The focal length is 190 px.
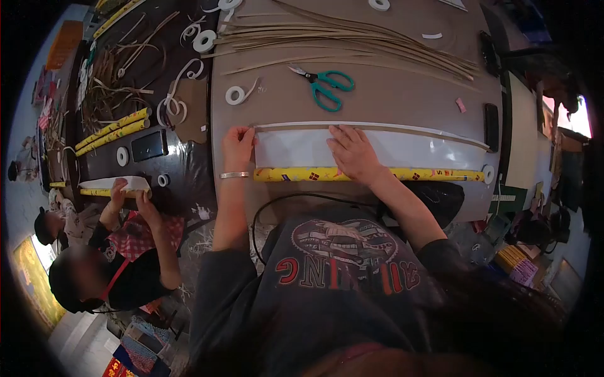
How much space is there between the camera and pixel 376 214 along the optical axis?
462 millimetres

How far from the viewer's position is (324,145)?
1.432 ft

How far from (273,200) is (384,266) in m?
0.323

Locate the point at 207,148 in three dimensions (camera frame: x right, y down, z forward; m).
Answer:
(-0.246, -0.108, 0.455)

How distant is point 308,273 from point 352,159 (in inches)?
10.28

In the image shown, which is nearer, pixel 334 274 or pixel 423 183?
pixel 334 274

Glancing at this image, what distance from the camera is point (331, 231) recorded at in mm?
295

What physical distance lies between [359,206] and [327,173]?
118 mm

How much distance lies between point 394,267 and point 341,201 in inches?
10.41

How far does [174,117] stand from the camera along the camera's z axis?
42.4cm

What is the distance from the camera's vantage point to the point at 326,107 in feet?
1.334

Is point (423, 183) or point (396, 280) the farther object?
point (423, 183)

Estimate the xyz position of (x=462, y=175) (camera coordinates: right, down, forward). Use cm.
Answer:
(46.8, -4.1, 41.9)

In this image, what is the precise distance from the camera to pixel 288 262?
0.224 meters

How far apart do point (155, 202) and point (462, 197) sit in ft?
3.558

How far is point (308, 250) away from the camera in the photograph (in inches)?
9.41

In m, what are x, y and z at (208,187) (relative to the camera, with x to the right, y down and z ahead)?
(-0.256, -0.005, 0.490)

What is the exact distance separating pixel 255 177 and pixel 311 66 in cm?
29.6

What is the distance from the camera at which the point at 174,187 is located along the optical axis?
491 millimetres

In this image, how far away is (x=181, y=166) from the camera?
0.468 metres
